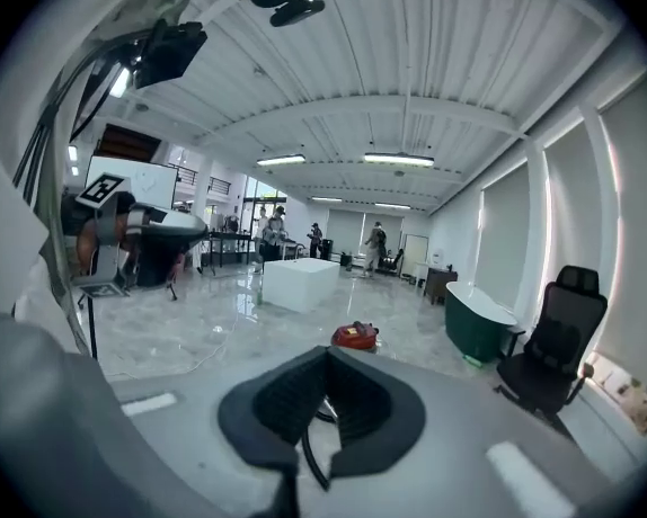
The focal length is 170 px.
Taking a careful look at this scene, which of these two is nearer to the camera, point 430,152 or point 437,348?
point 437,348

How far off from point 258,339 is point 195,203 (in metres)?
3.447

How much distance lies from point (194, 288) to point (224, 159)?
3.057 metres

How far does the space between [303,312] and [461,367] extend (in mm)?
1805

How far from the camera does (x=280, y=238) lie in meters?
3.378

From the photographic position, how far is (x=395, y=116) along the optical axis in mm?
1758

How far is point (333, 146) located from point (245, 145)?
1.865 metres

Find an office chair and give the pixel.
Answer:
(558, 346)

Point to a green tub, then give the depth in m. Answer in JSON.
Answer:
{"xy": [479, 318], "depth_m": 1.206}

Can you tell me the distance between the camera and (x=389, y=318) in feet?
7.134

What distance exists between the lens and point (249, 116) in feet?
6.912

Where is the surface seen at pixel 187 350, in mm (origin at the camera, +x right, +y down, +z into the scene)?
(-1030, 683, 984)

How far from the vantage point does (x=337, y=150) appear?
9.800 ft

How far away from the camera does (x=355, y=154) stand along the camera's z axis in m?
3.053

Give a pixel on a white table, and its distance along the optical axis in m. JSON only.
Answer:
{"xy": [299, 282], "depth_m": 2.008}

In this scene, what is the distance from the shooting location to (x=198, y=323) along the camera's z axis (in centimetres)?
136.6

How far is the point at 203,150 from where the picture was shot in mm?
2877

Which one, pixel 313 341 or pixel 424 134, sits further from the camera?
pixel 424 134

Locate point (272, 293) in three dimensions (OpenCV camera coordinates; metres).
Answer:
(-0.675, 0.450, 2.151)

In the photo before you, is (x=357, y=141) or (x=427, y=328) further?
(x=357, y=141)
